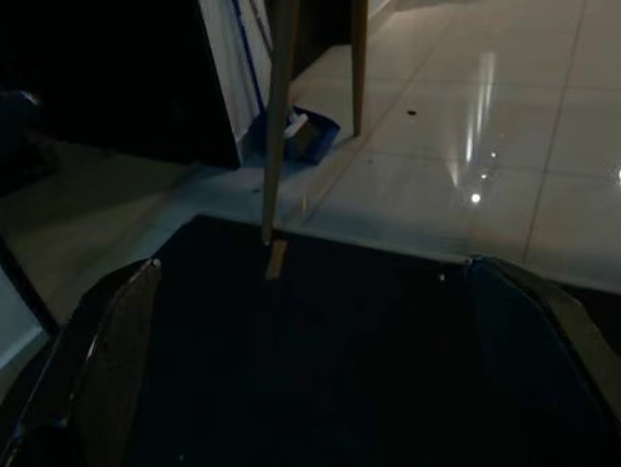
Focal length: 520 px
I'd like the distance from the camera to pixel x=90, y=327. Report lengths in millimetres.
Roughly 81 millimetres from the viewpoint.
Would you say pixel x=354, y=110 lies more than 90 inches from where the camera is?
No.
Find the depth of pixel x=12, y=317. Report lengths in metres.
Roughly 1.047 metres.
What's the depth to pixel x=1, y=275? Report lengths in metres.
Roughly 0.998 metres from the viewpoint.
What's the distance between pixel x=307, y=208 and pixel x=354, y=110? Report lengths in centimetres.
Estimated: 40.1 centimetres.
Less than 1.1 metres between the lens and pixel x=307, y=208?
No.
